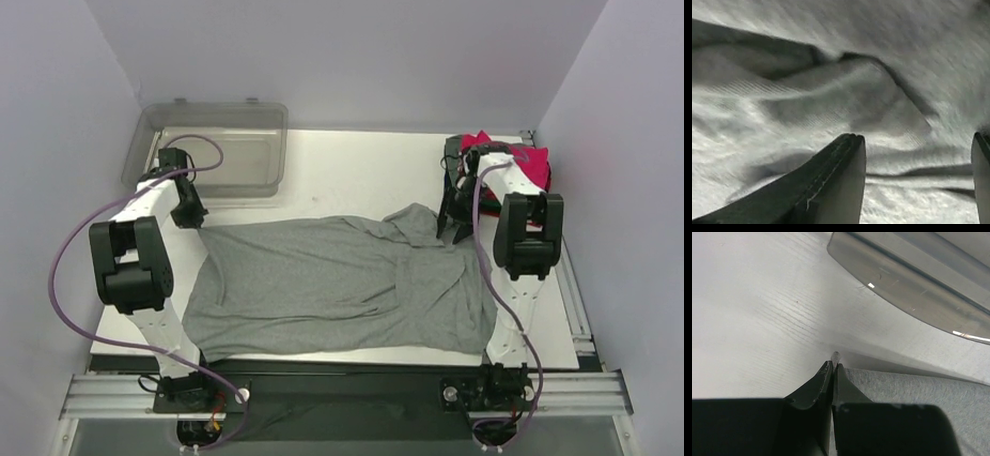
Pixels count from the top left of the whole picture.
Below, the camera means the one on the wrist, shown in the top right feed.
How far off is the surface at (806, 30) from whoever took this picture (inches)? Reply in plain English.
The surface at (806, 30) appears at a camera distance of 4.5 in.

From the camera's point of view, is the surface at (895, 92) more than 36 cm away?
no

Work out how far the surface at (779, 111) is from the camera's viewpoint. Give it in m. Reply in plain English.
The camera is separated from the surface at (779, 111) by 0.155 m.

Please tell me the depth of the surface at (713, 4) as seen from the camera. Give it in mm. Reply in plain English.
The distance from the camera to the surface at (713, 4) is 110 mm.

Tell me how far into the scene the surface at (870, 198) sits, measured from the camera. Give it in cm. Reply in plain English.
The camera is separated from the surface at (870, 198) by 22.5 cm.

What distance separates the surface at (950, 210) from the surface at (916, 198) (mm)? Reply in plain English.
The distance of the surface at (950, 210) from the surface at (916, 198) is about 18 mm.

